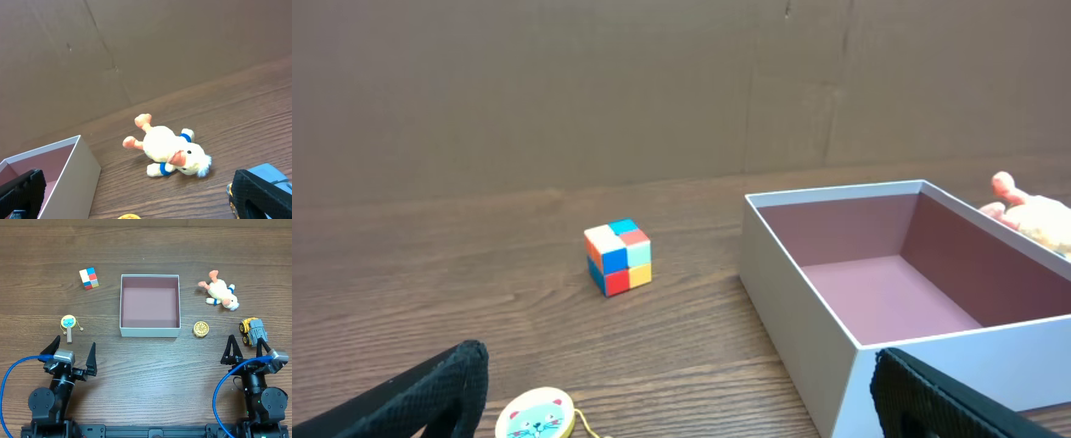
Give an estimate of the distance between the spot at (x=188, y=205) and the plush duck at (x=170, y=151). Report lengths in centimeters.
8.4
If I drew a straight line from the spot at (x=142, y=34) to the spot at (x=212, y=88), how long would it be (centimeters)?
24.7
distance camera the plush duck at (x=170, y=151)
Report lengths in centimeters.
32.9
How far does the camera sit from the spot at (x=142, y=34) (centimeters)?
54.4
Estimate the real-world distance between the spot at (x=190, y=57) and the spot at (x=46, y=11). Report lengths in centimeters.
41.6
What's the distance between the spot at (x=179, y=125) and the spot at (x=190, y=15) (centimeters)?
29.6
